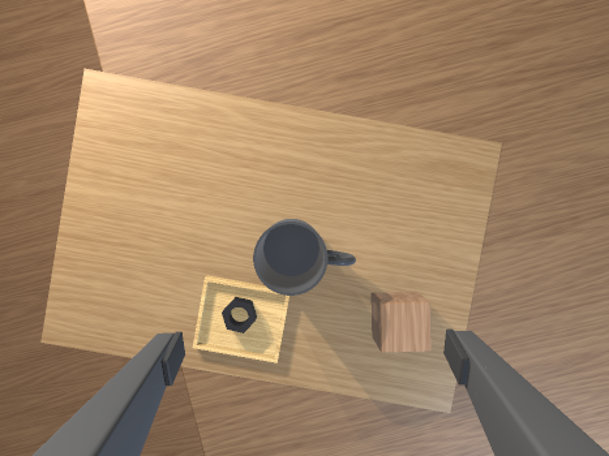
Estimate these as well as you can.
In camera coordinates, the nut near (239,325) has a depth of 51.8 centimetres.
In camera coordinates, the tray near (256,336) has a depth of 53.4 centimetres.
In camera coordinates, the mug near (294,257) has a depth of 52.9 centimetres.
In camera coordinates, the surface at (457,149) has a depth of 53.1 centimetres.
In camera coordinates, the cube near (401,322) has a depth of 48.1 centimetres.
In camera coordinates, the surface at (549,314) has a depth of 54.6 centimetres.
